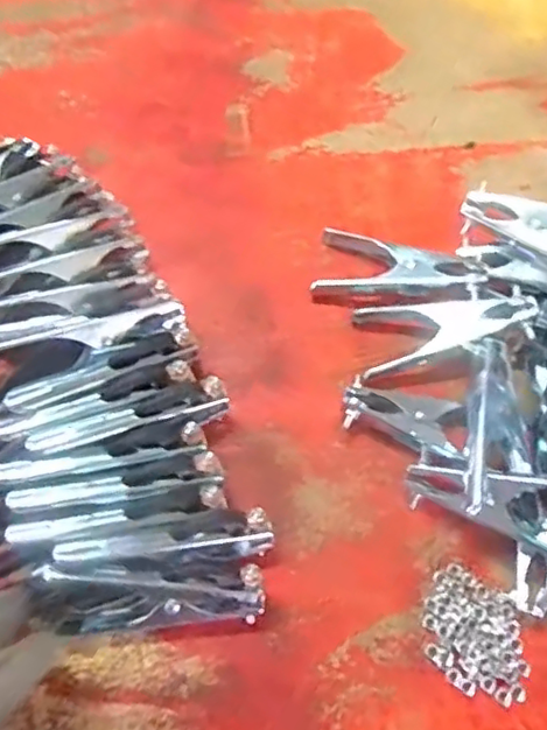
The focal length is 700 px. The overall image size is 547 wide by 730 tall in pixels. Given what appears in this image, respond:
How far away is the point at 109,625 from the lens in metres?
0.47

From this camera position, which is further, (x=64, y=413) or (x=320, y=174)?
(x=320, y=174)

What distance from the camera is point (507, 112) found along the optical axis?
66.8 centimetres

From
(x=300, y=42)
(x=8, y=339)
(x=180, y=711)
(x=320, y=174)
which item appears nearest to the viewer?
(x=180, y=711)

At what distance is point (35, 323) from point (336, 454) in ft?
0.77

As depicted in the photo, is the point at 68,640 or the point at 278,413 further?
the point at 278,413

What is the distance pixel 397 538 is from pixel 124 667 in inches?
7.99

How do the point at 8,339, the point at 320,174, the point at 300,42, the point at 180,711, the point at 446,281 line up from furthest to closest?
1. the point at 300,42
2. the point at 320,174
3. the point at 446,281
4. the point at 8,339
5. the point at 180,711

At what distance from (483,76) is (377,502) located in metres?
0.44

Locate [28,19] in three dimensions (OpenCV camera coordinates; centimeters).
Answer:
(-23.7, -33.4, 69.5)

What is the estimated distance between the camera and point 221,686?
17.91 inches

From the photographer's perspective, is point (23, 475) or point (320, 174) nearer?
point (23, 475)

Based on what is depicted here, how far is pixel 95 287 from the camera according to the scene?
0.55 m

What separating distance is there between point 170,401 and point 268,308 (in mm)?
127

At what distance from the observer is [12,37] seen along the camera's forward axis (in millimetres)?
687

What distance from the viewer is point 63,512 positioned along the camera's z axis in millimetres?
454

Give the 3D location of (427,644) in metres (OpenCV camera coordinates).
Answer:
(0.103, 0.187, 0.465)

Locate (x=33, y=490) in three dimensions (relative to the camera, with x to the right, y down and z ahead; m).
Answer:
(-0.154, 0.081, 0.454)

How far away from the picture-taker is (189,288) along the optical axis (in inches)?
22.84

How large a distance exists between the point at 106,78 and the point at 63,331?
11.76 inches

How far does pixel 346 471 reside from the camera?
51.5cm

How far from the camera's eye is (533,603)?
0.47m

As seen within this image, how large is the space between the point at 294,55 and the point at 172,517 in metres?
0.47
